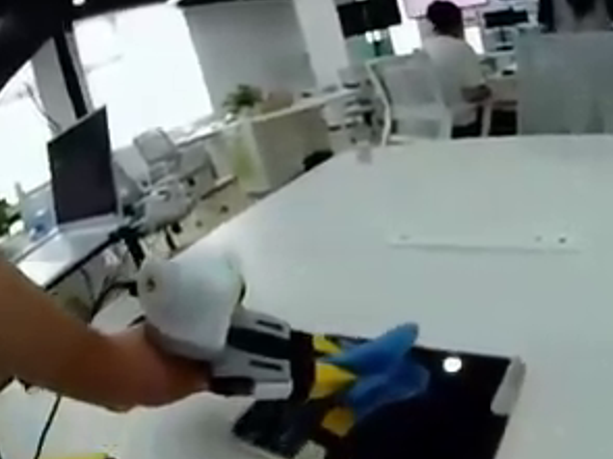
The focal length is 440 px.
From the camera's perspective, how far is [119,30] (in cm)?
448.1

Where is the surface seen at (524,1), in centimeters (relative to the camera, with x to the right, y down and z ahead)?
(305.5, -345.1, 520.7)

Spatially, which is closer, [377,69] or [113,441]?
[113,441]

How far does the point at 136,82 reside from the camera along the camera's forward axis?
4686 millimetres

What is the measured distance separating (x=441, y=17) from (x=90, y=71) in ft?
12.637

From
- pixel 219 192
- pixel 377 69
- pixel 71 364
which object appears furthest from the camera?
pixel 219 192

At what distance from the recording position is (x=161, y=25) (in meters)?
4.893

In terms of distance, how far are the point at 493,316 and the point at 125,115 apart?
16.263ft

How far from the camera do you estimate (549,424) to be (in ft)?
0.868

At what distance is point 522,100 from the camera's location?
3.478 feet

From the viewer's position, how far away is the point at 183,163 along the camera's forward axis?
4387 mm

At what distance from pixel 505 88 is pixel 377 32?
6.390 feet

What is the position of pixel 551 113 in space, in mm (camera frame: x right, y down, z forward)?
(644, -328, 1012)

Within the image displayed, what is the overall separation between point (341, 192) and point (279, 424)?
66.2 cm

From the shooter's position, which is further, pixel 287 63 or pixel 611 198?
pixel 287 63

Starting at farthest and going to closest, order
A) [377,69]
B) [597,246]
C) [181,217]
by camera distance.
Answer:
[181,217]
[377,69]
[597,246]

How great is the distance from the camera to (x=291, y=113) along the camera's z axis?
4.327m

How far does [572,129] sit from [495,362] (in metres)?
0.921

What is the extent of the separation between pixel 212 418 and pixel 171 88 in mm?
5271

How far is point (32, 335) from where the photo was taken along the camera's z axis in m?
0.259

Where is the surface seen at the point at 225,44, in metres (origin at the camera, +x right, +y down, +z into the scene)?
(-1.148, -2.544, 5.578)

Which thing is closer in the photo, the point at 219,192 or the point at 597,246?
the point at 597,246

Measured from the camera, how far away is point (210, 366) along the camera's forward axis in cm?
32.4
